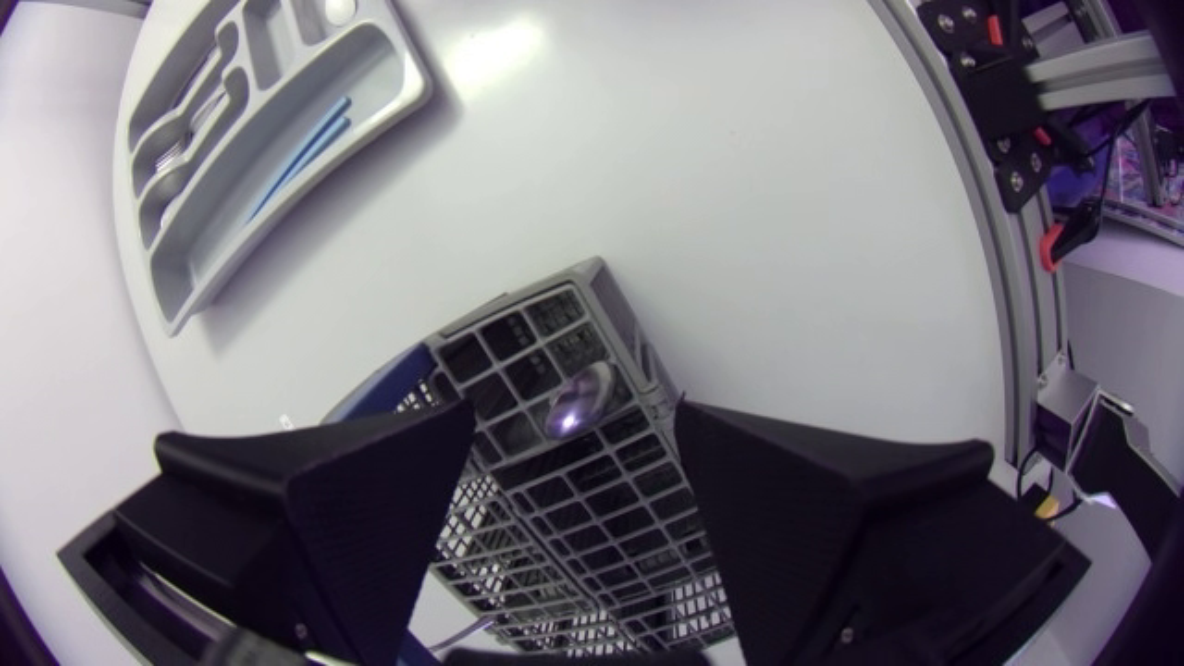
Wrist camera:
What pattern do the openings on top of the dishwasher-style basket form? A grid
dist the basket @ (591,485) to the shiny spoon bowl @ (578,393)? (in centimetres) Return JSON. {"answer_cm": 5.2}
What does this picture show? A black two-fingered gripper is over a grey utensil basket on a white surface, with a compartmented cutlery tray nearby.
